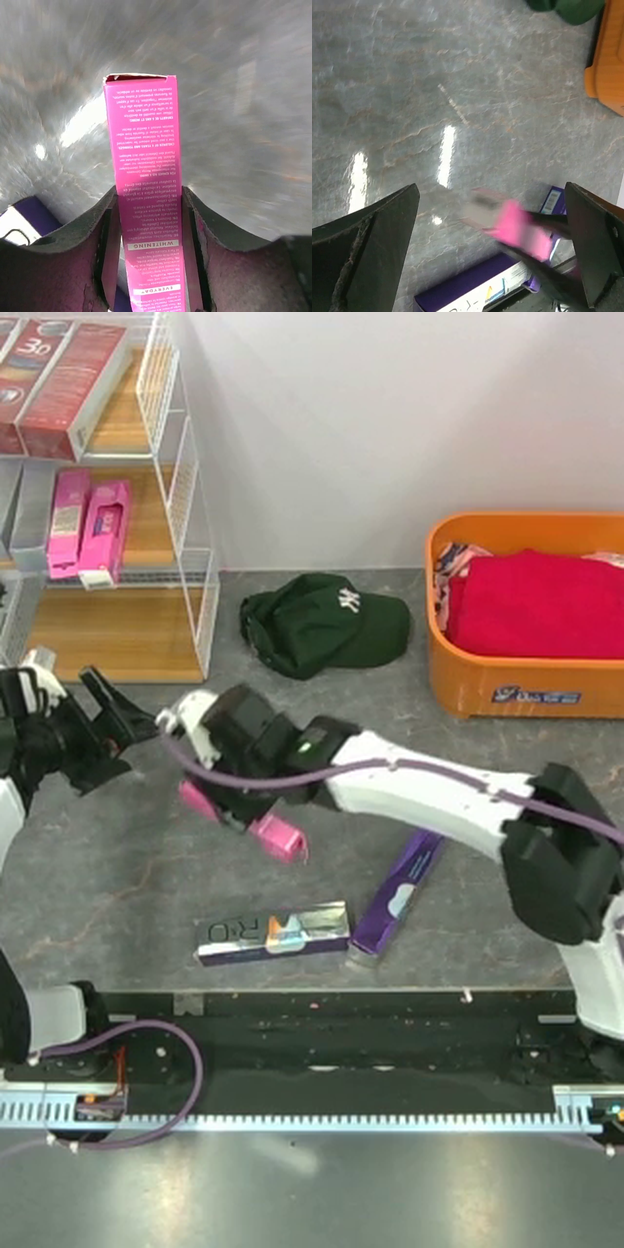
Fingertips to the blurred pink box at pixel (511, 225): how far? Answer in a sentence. The blurred pink box at pixel (511, 225) is 8.9 cm away.
